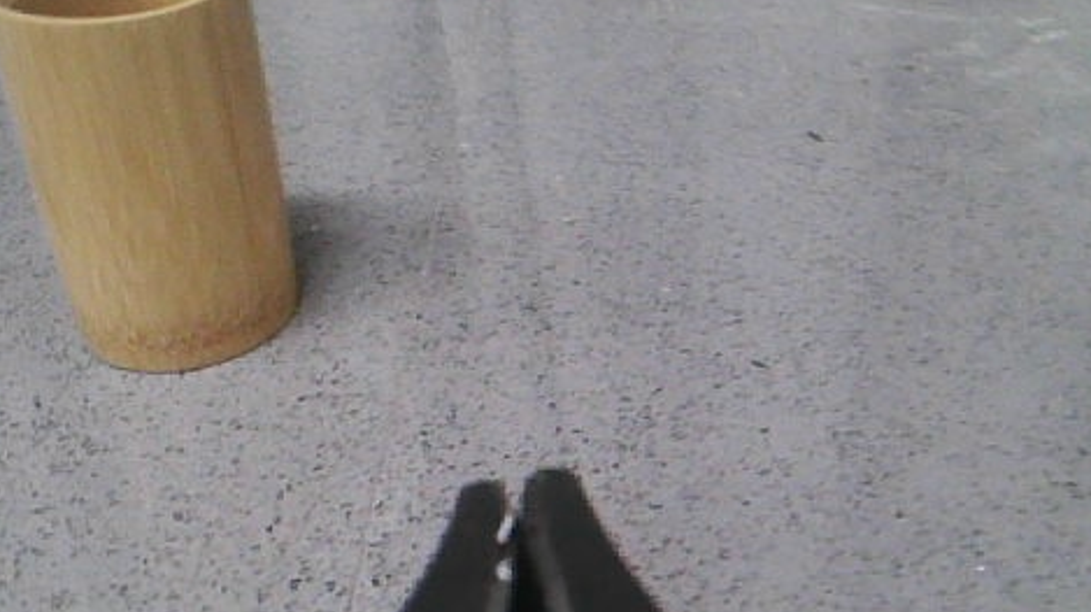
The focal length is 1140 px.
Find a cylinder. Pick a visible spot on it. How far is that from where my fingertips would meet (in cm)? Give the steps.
Where the fingertips would meet: at (540, 564), depth ≈ 11.7 cm
Cylinder: at (124, 31), depth ≈ 32.3 cm
Forward = object depth − fingertip depth = 32.3 − 11.7 = 20.6 cm
Right of the fingertips ≈ -11.2 cm
Down from the fingertips ≈ -9.3 cm
Distance = √(forward² + right² + down²) = √(20.6² + (-11.2)² + (-9.3)²) = 25.2 cm
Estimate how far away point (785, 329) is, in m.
0.407
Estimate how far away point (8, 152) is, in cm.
53.2
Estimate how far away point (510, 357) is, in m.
0.396
